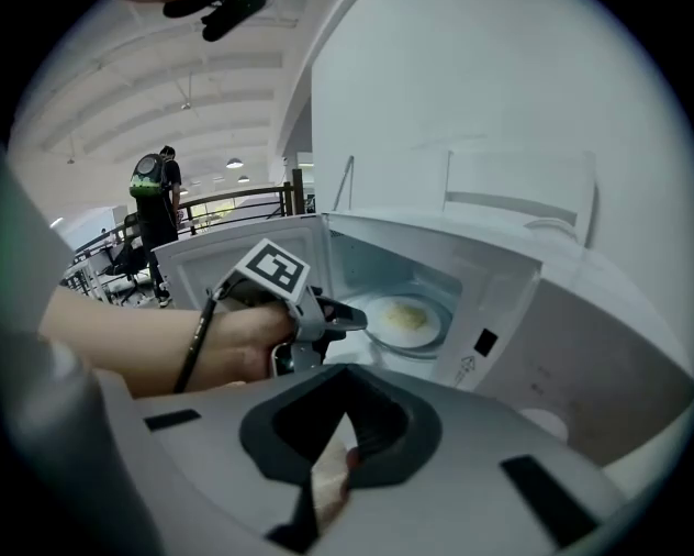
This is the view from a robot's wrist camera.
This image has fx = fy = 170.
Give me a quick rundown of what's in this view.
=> A person's arm with a hand-held gripper is by a white microwave that has a plate of pale yellowish food inside. Behind it is a large room with a curved white ceiling and a railing. Someone in dark clothes is standing there, facing away.
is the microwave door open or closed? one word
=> Open
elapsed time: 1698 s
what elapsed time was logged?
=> The logged elapsed time is 1698 s.
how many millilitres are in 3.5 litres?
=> There are 3500 millilitres in 3.5 litres.
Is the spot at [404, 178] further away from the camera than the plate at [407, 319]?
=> Yes
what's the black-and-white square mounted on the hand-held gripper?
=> A printed fiducial-style marker
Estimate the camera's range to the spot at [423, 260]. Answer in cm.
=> Roughly 13.7 cm
